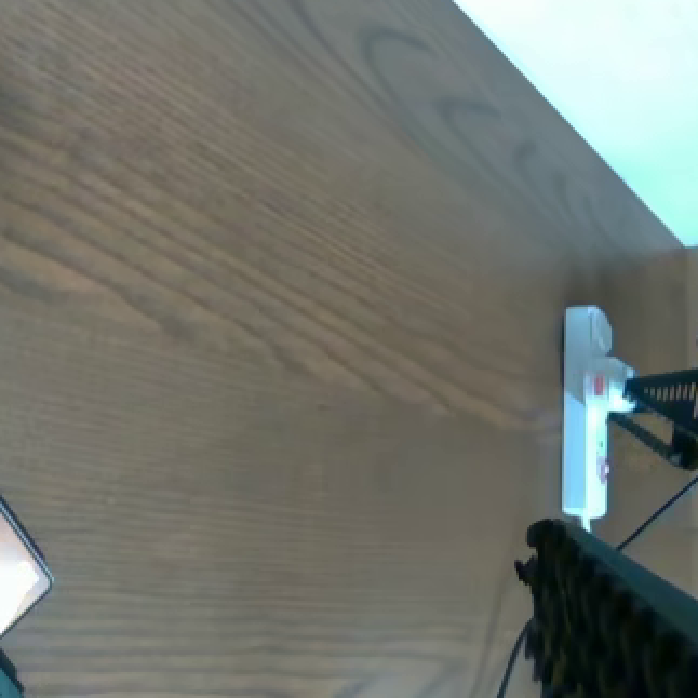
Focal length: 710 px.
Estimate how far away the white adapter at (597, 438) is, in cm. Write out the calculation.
True span: about 20.6 cm
Opposite edges: (596, 517), (600, 310)
Span in the image = sqrt((600 - 596)^2 + (517 - 310)^2) = 207 px
Distance from the camera = focal length * true span / span in the image = 710 * 20.6 / 207 = 70.7 cm
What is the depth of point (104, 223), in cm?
33.6
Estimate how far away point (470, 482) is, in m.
0.557
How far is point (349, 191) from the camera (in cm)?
47.5
